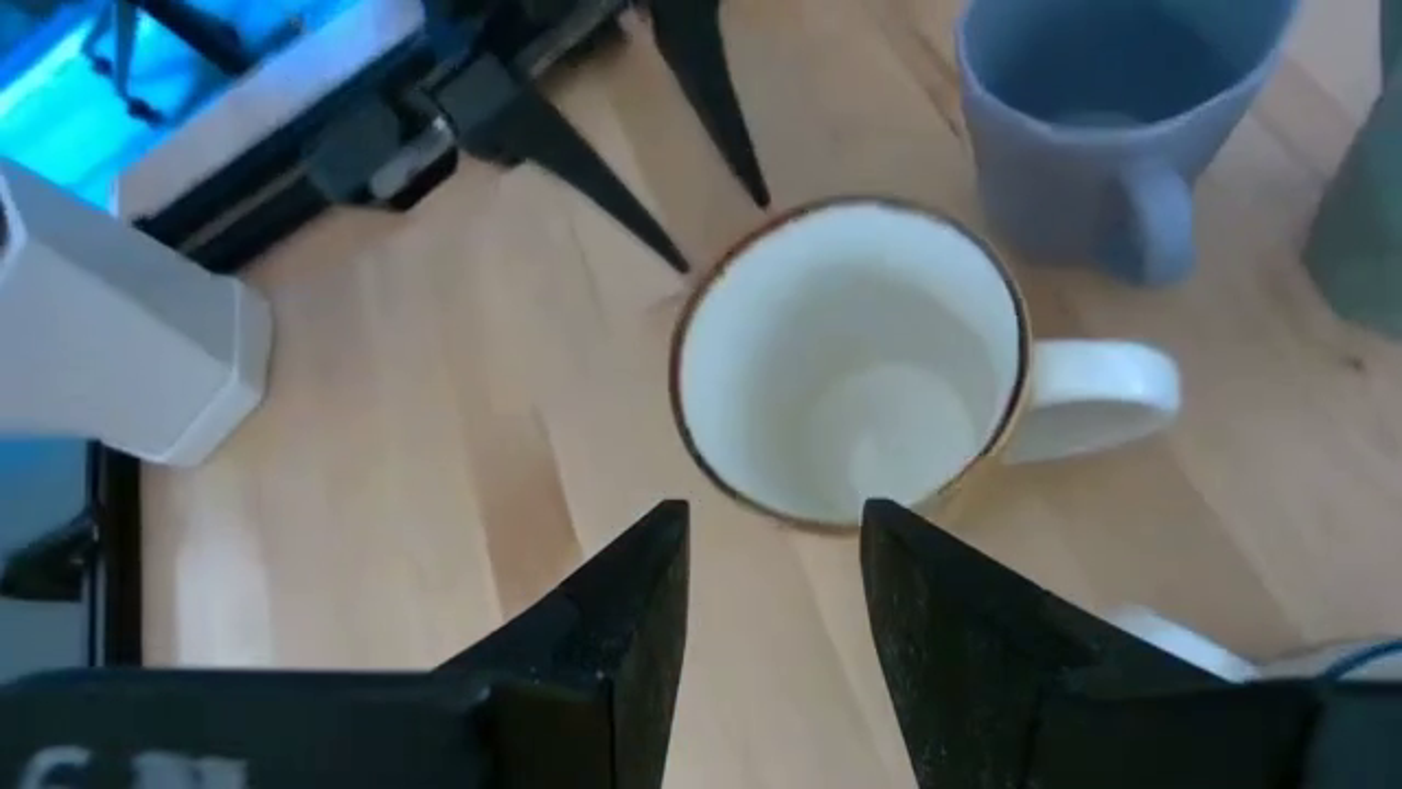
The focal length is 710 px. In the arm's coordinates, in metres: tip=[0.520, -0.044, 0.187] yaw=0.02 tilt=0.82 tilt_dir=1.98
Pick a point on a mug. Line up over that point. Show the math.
Mug: at (1111, 84)
Where the gripper would land: (923, 627)
Gap right in the picture ≈ 0.098 m
Gap up in the picture ≈ 0.183 m
Picture right, in the arm's axes = (cos(yaw), sin(yaw)) = (cos(0.02), sin(0.02)) = (1.000, 0.020)
Picture up, in the arm's axes = (-sin(yaw), cos(yaw)) = (-0.020, 1.000)
Move = gap right * picture right + gap up * picture up = 0.098 * (1.000, 0.020) + 0.183 * (-0.020, 1.000) = (0.094, 0.185) m
Target = tip + move = (0.520, -0.044) + (0.094, 0.185) = (0.614, 0.141) m
Distance to move = sqrt(0.094^2 + 0.185^2) = 0.208 m
Lined up to begin with (within 0.02 m)? 0.208 >= 0.02, so no
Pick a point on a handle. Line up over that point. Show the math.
Handle: at (1151, 244)
Where the gripper would land: (923, 627)
Gap right in the picture ≈ 0.091 m
Gap up in the picture ≈ 0.103 m
Picture right, in the arm's axes = (cos(yaw), sin(yaw)) = (cos(0.02), sin(0.02)) = (1.000, 0.020)
Picture up, in the arm's axes = (-sin(yaw), cos(yaw)) = (-0.020, 1.000)
Move = gap right * picture right + gap up * picture up = 0.091 * (1.000, 0.020) + 0.103 * (-0.020, 1.000) = (0.089, 0.105) m
Target = tip + move = (0.520, -0.044) + (0.089, 0.105) = (0.609, 0.061) m
Distance to move = sqrt(0.089^2 + 0.105^2) = 0.138 m
Lined up to begin with (within 0.02 m)? 0.138 >= 0.02, so no
